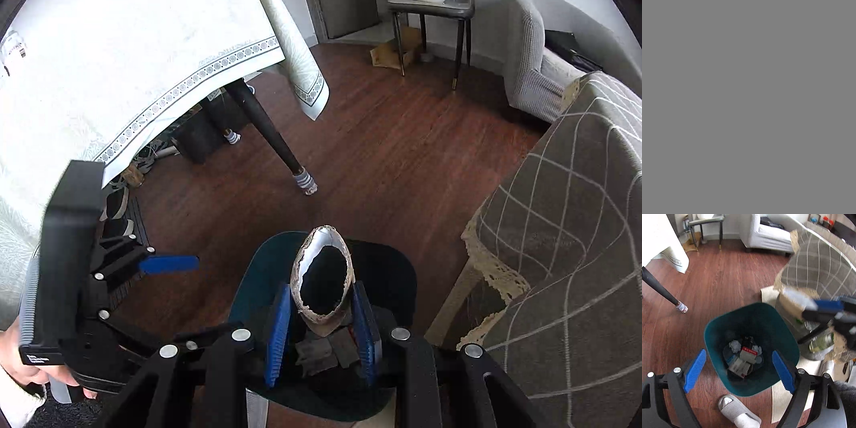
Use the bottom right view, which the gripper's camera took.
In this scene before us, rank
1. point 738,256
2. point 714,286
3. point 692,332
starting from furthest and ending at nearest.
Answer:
point 738,256, point 714,286, point 692,332

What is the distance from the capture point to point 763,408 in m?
0.38

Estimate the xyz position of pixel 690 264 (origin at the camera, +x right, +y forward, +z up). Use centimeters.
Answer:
(-57.9, 78.8, 59.2)

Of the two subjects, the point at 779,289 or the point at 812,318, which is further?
the point at 779,289

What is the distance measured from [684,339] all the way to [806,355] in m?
0.65

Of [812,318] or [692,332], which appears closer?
[812,318]

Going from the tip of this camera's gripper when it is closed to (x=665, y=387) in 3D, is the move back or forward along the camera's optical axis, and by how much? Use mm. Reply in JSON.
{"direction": "back", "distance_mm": 83}

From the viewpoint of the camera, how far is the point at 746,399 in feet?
1.31

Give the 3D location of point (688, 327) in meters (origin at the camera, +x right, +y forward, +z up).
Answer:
(-0.354, 0.516, -0.034)

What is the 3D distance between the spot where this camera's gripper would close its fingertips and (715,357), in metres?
0.18

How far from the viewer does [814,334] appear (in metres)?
0.32

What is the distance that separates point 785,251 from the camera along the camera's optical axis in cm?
94.6

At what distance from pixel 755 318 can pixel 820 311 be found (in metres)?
0.28

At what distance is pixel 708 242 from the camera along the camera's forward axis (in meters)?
1.07

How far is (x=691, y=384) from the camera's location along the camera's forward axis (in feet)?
0.21

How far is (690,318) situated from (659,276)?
759 mm

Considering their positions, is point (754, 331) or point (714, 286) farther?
point (714, 286)

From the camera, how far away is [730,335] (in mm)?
429

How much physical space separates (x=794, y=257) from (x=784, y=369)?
29.0cm

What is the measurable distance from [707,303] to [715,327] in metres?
0.38

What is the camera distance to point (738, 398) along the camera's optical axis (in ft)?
1.29

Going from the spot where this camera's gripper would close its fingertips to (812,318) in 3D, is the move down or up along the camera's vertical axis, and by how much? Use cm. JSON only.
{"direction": "up", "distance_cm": 4.1}

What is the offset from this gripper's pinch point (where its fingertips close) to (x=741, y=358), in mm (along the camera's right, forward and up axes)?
(-20, 323, -138)

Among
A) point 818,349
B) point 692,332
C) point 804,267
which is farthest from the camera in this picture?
point 692,332

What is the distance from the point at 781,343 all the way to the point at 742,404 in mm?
353

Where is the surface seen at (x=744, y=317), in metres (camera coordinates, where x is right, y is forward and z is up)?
(-0.014, 0.346, 0.010)

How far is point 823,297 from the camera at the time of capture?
180 mm
